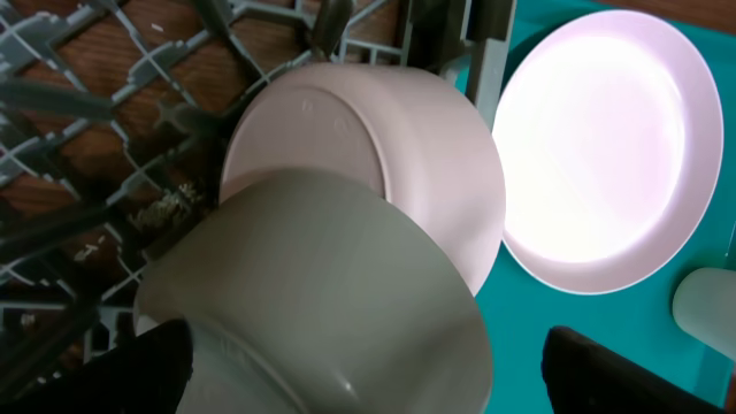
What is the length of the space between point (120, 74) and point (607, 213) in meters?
0.32

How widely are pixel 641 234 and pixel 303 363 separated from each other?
0.976 ft

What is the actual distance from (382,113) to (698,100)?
275 millimetres

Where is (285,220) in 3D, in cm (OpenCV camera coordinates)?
(-2.2, 0.3, 9.9)

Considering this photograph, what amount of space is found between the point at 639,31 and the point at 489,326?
21.9 centimetres

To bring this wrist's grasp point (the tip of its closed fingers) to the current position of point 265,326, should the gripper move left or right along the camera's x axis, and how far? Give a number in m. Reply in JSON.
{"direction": "left", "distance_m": 0.022}

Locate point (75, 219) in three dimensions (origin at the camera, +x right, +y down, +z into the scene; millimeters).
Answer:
(-132, 5, 166)

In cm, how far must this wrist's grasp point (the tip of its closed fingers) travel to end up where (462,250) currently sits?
4.4

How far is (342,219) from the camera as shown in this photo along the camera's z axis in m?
0.10

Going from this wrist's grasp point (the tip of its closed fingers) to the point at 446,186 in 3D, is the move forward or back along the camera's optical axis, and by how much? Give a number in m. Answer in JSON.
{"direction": "forward", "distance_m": 0.018}

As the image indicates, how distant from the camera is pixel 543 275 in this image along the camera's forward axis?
0.840 ft

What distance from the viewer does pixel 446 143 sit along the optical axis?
0.12 m

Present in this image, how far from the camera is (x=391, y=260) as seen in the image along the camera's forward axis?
0.317 ft

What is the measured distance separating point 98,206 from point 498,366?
278 mm

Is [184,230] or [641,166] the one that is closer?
[184,230]

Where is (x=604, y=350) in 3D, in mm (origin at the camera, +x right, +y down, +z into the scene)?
(49, 30, 77)

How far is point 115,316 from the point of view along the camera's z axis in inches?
7.88

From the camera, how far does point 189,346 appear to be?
0.311ft

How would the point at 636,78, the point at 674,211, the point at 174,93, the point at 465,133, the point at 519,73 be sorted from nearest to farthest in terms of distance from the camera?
the point at 465,133
the point at 174,93
the point at 519,73
the point at 636,78
the point at 674,211

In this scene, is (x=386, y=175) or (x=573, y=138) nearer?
(x=386, y=175)

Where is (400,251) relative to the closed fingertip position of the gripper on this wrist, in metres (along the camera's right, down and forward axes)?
(0.009, -0.022, 0.003)

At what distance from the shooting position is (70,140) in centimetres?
19.2

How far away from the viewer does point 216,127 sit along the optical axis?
20.3 centimetres

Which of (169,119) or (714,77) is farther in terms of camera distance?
(714,77)

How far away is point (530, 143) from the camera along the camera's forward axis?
0.25m

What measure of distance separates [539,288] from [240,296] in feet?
0.82

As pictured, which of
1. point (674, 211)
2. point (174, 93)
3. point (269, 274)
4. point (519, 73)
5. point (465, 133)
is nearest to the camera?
point (269, 274)
